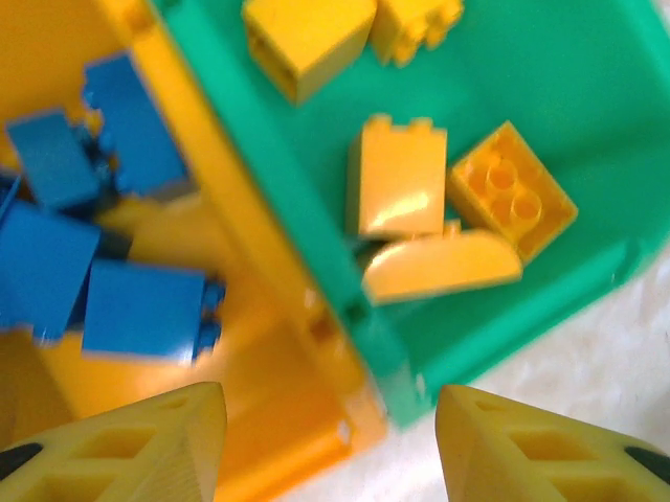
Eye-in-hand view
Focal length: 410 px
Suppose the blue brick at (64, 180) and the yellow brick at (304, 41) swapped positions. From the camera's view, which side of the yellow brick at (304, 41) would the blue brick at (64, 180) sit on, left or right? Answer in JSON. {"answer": "right"}
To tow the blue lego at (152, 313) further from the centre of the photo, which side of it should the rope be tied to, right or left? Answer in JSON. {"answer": "left"}
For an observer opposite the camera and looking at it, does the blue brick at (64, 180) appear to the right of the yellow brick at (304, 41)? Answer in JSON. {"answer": "yes"}
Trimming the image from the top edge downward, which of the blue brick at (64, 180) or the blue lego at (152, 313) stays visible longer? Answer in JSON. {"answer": "the blue lego"}
